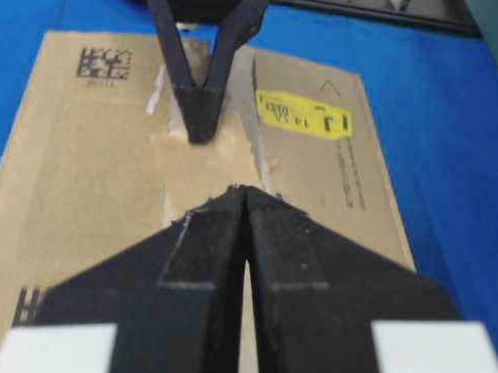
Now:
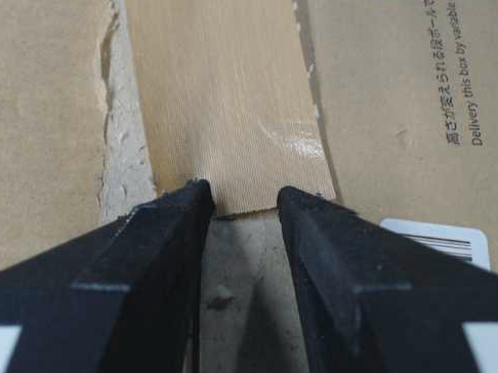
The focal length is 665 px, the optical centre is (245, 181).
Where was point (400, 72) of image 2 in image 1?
[321, 171]
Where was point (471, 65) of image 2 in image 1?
[360, 172]
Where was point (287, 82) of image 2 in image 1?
[259, 169]
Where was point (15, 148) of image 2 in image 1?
[115, 188]
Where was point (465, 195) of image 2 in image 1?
[357, 229]
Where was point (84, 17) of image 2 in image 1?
[151, 134]
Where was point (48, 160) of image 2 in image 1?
[133, 194]
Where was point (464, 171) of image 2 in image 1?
[357, 218]
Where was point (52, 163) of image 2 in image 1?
[135, 195]
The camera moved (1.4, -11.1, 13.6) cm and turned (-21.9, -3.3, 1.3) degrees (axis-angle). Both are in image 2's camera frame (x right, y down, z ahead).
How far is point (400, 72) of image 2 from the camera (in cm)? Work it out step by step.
Same point in image 1: (321, 171)
Lens distortion: small
With the camera's turn undone = (321, 171) rotated by (21.9, 3.3, -1.3) degrees = (365, -102)
Parallax in y = -102 - 72 = -174 px
Pixels from centre = -102 - 181 = -283 px
Depth = (focal length * move down - pixels from centre * move ahead) / parallax = (665 * (-11.1) - (-283) * 13.6) / (-174) = (-7381.5 - (-3848.8)) / (-174) = -3532.7 / (-174) = 20.3 cm
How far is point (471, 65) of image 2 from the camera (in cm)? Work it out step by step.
Same point in image 1: (360, 172)
Lens distortion: small
With the camera's turn undone = (360, 172) rotated by (21.9, 3.3, -1.3) degrees = (409, -102)
Parallax in y = -102 - 65 = -167 px
Pixels from centre = -102 - 181 = -283 px
Depth = (focal length * move down - pixels from centre * move ahead) / parallax = (665 * (-11.1) - (-283) * 13.6) / (-167) = (-7381.5 - (-3848.8)) / (-167) = -3532.7 / (-167) = 21.2 cm
